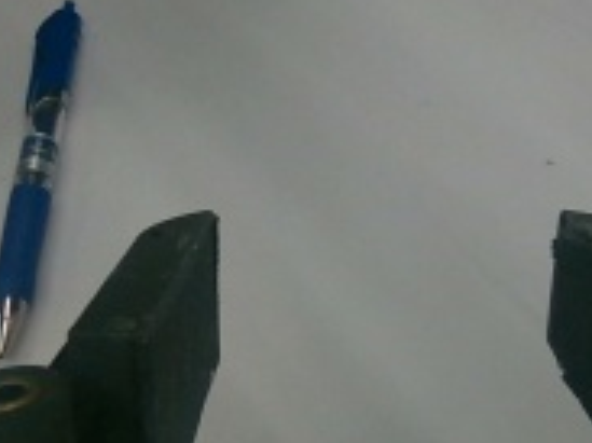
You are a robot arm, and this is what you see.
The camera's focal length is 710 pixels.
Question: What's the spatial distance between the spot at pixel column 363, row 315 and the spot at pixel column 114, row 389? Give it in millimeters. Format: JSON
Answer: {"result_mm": 128}

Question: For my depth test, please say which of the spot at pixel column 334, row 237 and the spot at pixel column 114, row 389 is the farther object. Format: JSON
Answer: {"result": "spot at pixel column 334, row 237"}

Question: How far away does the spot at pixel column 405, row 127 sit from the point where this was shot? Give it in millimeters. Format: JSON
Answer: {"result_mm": 233}

